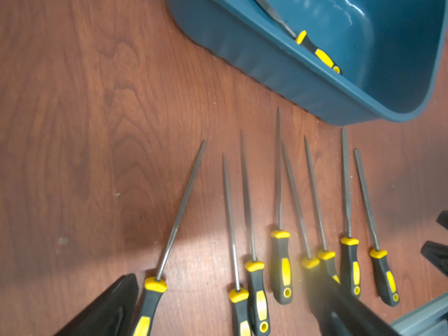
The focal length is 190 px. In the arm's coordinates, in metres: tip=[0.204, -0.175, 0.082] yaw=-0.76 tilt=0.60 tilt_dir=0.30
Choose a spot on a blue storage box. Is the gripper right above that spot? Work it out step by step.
Blue storage box: at (381, 37)
Where the gripper would land: (199, 236)
Offset right in the picture: about 0.207 m
Offset up in the picture: about 0.198 m
Picture right, in the arm's axes = (cos(yaw), sin(yaw)) = (cos(-0.76), sin(-0.76)) = (0.725, -0.689)
Picture up, in the arm's axes = (-sin(yaw), cos(yaw)) = (0.689, 0.725)
Move = offset right * picture right + offset up * picture up = 0.207 * (0.725, -0.689) + 0.198 * (0.689, 0.725) = (0.286, 0.001) m
New position = tip + move = (0.204, -0.175) + (0.286, 0.001) = (0.490, -0.174) m
Distance to move = sqrt(0.286^2 + 0.001^2) = 0.286 m
Lined up (within 0.02 m)? 0.286 >= 0.02, so no
